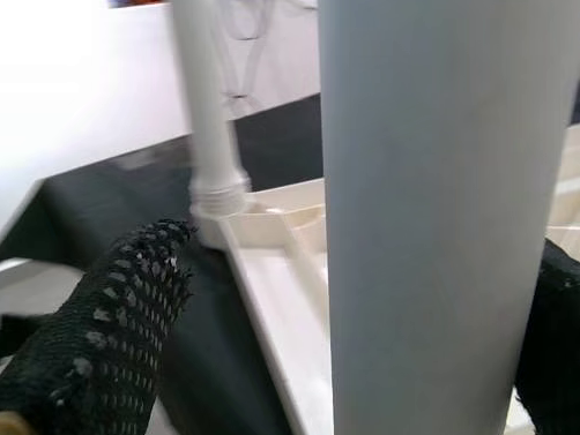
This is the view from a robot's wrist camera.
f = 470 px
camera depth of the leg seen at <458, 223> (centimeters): 6.0
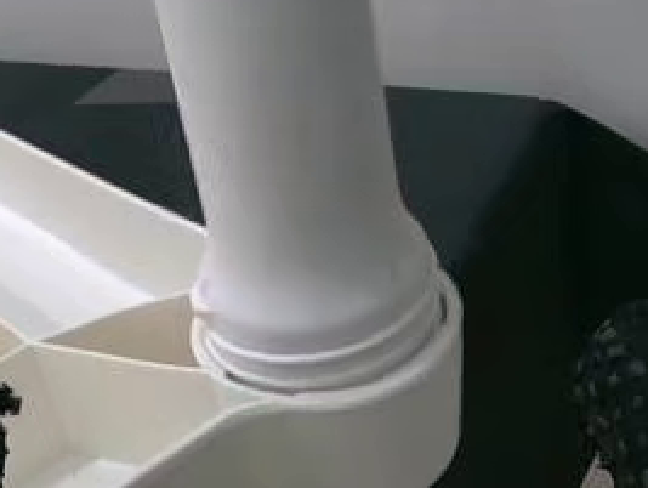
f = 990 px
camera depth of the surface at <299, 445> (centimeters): 18.5
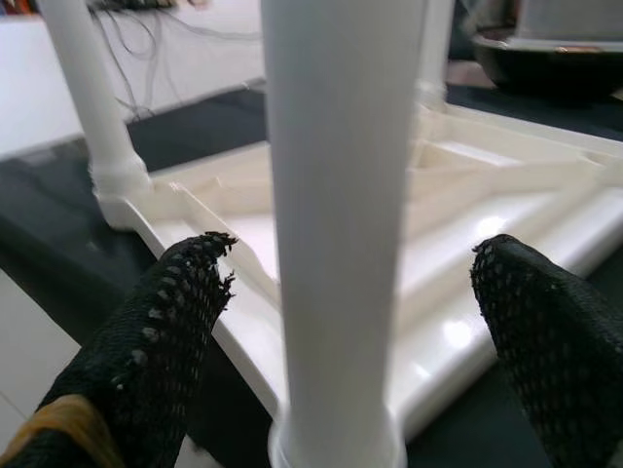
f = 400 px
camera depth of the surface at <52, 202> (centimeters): 40.1
